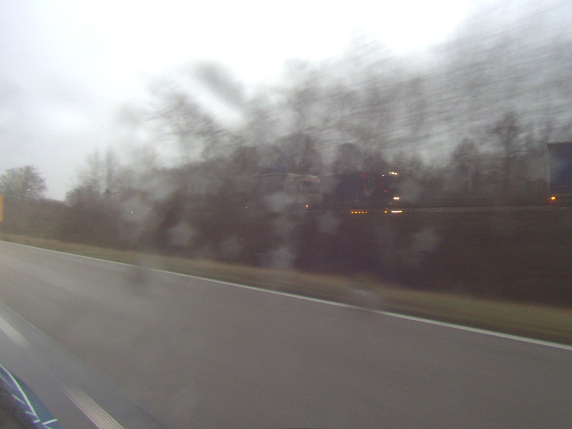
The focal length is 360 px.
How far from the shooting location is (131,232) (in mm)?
23356

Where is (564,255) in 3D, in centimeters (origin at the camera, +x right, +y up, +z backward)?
(626, -89, -770)

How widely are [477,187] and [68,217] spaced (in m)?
32.5

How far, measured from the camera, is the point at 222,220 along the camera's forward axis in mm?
15916

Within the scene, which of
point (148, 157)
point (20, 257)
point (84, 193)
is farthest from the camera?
point (148, 157)

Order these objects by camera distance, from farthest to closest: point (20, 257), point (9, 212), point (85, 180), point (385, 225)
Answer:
point (9, 212)
point (85, 180)
point (20, 257)
point (385, 225)

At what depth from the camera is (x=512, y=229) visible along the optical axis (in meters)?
8.21

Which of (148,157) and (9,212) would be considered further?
(9,212)

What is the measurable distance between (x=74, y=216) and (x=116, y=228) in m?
9.99

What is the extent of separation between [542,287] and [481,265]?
134cm

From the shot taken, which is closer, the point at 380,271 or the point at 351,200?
the point at 380,271

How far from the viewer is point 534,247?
25.9ft

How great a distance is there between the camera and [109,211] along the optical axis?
2760cm

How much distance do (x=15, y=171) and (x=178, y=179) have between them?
6160 cm

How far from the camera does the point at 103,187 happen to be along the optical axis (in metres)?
30.4

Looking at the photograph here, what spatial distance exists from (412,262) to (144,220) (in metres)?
17.4

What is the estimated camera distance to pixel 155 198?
70.4 ft

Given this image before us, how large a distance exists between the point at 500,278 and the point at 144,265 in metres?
9.97

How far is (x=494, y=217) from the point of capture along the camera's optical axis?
8359 mm

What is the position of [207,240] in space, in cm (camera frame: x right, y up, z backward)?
(-357, -114, -1663)

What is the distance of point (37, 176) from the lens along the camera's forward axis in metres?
66.0

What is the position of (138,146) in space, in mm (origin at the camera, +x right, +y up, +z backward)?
(-13840, 6209, -34386)

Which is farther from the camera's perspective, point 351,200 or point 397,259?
point 351,200
